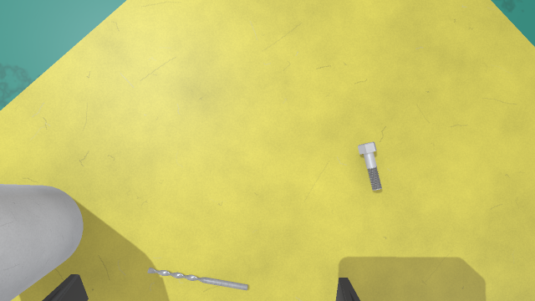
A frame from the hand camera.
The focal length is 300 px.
Input: Looking at the gripper, is the bolt off to its left or its right? Tell me briefly.
Output: Pretty sure it's right.
Input: What lateral and vertical jog brings the TCP onto the line toward point (257, 79), in cm? Tell me briefly.
Output: 1.6 centimetres right and 6.7 centimetres up in the tool frame.
Input: how much to nudge the hand left or right for the drill bit
In cm, please. Tell me briefly.
Output: 1.5 centimetres left, roughly.
Input: The gripper needs to line up with point (364, 62); what side-to-side move does that take, in cm? Tell me briefly.
Output: That's 8.3 centimetres right.
